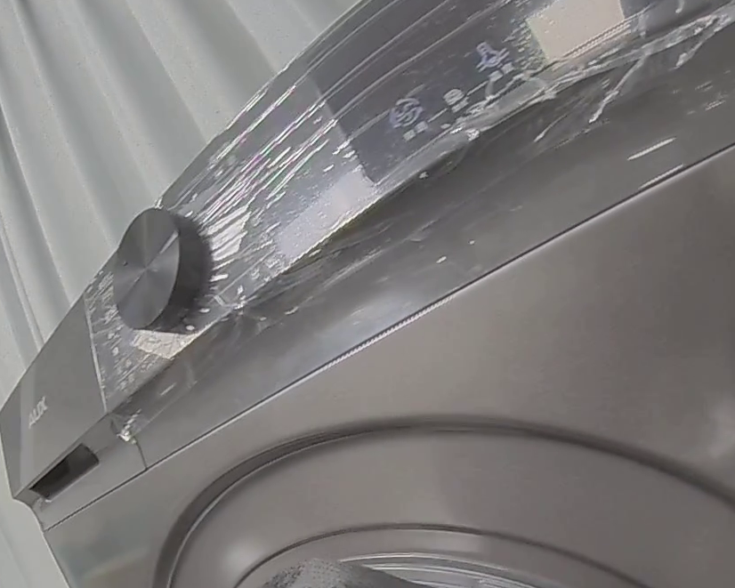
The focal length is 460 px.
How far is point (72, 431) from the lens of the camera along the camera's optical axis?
0.256 m

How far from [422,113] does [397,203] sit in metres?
0.033

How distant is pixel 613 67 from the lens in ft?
0.456

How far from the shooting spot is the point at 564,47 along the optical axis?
0.145 metres

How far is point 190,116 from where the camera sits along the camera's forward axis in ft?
2.900

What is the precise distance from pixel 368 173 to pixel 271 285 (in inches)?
2.29

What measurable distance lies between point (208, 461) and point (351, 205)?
0.145m

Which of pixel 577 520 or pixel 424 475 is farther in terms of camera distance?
pixel 424 475

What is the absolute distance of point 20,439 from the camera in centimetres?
30.7

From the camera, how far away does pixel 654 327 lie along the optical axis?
14.2 centimetres

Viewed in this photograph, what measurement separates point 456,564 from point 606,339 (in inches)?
4.35

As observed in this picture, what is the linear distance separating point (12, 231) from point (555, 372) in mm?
1476

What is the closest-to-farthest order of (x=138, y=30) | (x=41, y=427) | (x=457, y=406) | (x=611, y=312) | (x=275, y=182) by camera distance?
(x=611, y=312)
(x=457, y=406)
(x=275, y=182)
(x=41, y=427)
(x=138, y=30)

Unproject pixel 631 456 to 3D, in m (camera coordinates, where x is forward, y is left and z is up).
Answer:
(0.145, -0.093, -0.050)

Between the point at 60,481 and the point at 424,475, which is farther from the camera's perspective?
the point at 60,481

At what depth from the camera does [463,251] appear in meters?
0.165

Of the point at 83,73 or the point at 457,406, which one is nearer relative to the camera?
the point at 457,406

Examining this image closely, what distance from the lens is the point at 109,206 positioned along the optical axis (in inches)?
38.11

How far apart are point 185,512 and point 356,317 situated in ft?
0.519

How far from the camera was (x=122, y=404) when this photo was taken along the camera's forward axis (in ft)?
0.759

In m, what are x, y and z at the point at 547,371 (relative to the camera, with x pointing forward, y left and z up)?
(0.156, -0.062, -0.024)

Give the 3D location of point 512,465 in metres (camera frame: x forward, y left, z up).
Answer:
(0.165, -0.057, -0.062)

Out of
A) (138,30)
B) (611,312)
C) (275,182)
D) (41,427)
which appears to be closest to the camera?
(611,312)
